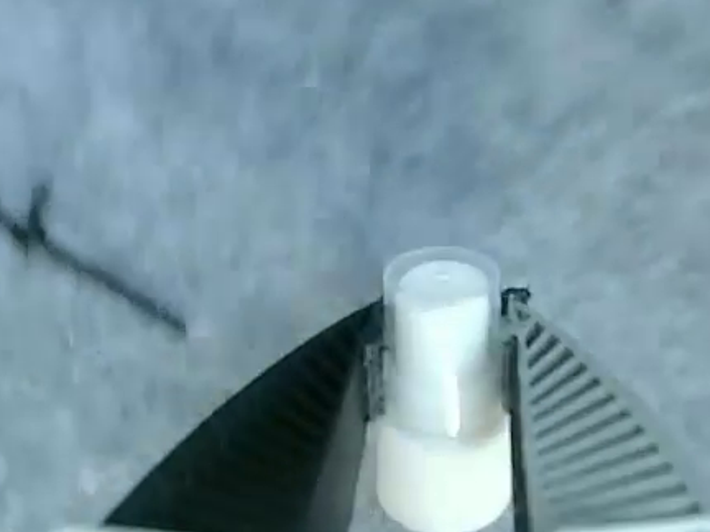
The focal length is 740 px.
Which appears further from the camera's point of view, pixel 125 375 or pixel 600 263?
pixel 125 375

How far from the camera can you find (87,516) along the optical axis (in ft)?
0.581

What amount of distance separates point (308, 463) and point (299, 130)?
6.1 cm

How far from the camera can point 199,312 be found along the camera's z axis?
0.152m

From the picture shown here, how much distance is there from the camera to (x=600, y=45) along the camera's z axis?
0.121 m

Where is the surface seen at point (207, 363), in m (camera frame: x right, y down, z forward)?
(-0.030, 0.020, 0.157)

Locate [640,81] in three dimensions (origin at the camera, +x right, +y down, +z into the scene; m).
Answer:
(0.049, -0.032, 0.122)

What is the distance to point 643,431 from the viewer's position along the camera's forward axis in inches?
3.74

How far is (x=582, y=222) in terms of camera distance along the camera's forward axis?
13.5 centimetres

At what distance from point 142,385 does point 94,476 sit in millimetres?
27

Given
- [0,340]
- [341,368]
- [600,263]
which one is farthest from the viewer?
[0,340]

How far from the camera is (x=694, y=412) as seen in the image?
0.150 metres

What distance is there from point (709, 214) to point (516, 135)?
0.128 ft

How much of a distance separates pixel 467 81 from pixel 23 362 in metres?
0.107

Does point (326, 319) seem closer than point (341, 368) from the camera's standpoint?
No

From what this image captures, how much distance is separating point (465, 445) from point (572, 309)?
3.6cm

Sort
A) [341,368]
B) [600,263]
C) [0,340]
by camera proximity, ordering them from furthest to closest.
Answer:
[0,340] → [600,263] → [341,368]

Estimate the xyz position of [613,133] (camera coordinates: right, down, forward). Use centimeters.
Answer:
(4.6, -2.3, 12.7)

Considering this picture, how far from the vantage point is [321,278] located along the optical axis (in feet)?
0.479

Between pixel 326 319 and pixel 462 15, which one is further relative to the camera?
pixel 326 319

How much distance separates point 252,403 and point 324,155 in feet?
0.159

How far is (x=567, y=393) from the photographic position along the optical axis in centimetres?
10.6

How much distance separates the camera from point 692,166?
0.420 feet
